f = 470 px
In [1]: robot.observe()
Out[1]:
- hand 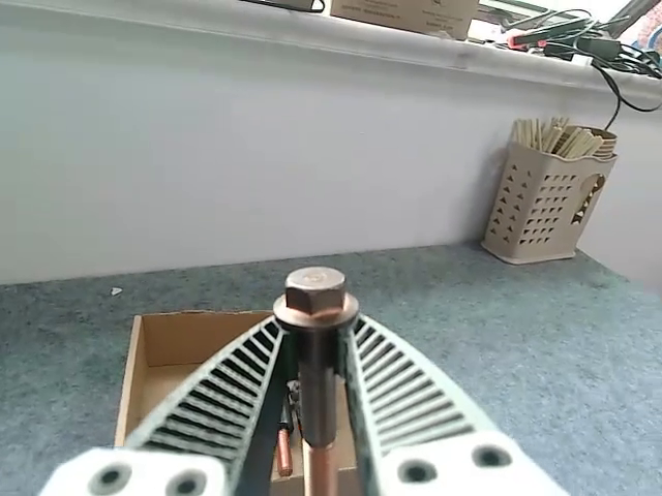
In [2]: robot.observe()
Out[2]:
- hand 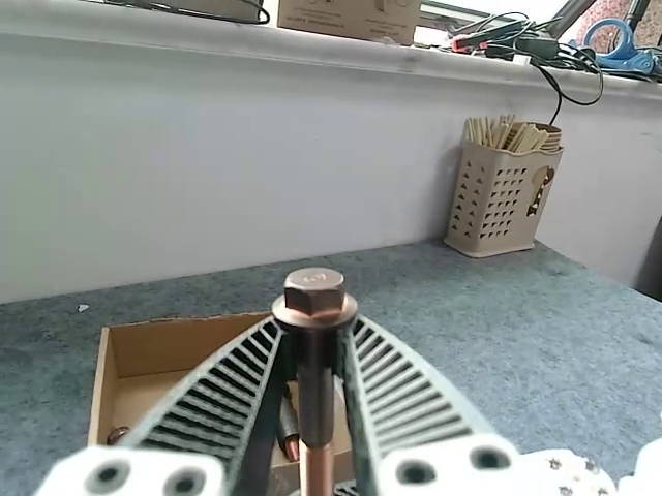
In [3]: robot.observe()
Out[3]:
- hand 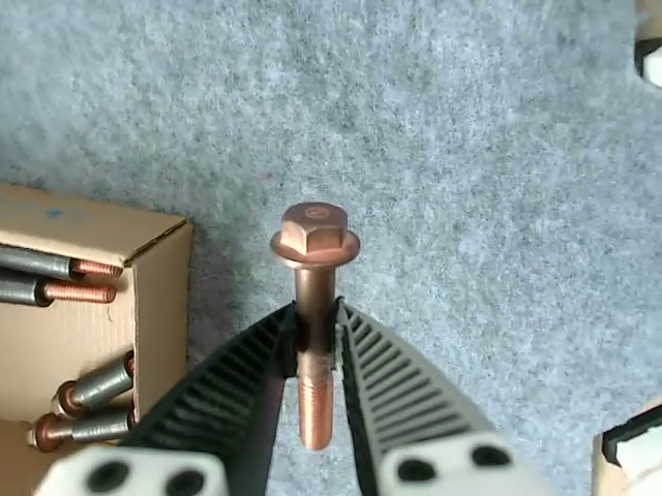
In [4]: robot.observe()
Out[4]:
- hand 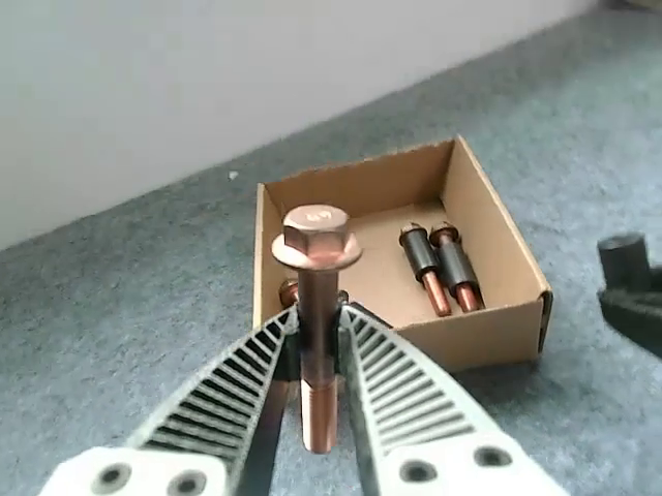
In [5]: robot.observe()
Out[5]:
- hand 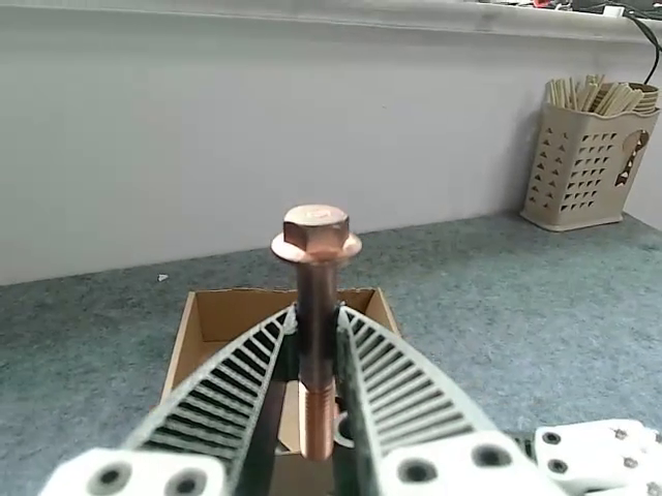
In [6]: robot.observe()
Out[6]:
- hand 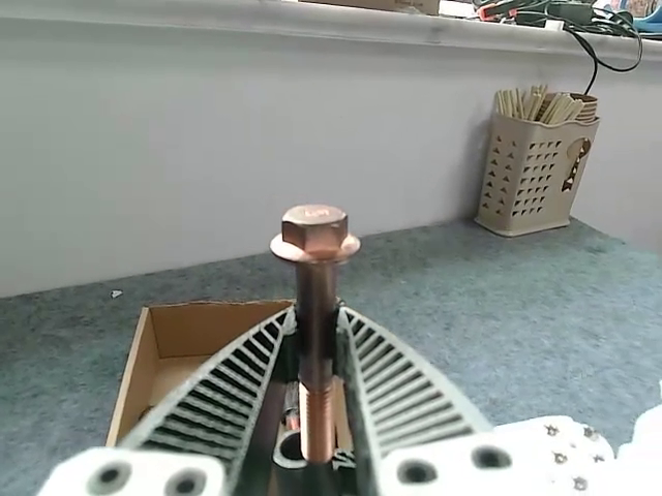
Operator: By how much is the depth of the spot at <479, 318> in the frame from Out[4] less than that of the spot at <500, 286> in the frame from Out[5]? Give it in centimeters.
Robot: 26.1 cm
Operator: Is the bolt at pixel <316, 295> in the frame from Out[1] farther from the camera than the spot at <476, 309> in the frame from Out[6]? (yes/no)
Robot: No
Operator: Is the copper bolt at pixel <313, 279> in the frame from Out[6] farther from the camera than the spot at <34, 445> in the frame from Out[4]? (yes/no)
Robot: No
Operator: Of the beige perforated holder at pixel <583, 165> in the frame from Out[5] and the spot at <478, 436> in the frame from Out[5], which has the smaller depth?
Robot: The spot at <478, 436> in the frame from Out[5]
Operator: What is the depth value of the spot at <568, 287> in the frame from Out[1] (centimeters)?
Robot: 62.5 cm
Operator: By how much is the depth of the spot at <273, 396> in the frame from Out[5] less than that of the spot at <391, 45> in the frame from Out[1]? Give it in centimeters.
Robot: 36.6 cm
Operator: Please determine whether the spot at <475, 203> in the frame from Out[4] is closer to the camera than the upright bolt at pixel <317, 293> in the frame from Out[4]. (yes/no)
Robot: No
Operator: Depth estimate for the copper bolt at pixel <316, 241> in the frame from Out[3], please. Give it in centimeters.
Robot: 11.1 cm
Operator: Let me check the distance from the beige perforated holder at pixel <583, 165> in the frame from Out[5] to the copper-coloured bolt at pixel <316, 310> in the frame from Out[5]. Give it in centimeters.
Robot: 60.0 cm
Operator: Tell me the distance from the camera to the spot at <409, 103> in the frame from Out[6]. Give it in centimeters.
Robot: 57.2 cm
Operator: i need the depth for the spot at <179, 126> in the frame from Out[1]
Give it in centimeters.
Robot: 44.2 cm
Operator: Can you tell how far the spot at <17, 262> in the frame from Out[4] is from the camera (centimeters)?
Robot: 43.5 cm
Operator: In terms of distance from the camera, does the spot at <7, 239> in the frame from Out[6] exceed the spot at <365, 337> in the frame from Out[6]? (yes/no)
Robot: Yes
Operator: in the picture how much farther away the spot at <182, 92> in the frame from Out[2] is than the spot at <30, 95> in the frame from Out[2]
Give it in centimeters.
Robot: 6.0 cm
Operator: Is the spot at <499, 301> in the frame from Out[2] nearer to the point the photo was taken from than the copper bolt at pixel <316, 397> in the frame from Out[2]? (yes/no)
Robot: No
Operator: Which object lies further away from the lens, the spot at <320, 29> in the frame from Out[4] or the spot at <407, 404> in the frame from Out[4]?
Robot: The spot at <320, 29> in the frame from Out[4]
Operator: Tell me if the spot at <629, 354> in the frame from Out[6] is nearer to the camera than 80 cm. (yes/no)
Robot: Yes
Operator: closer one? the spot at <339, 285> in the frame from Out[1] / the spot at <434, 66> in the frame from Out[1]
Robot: The spot at <339, 285> in the frame from Out[1]
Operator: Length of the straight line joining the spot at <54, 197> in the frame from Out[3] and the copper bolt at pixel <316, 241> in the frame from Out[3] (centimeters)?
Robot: 15.9 cm
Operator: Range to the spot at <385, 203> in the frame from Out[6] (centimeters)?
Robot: 62.2 cm
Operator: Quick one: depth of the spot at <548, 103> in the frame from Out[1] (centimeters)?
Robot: 64.2 cm
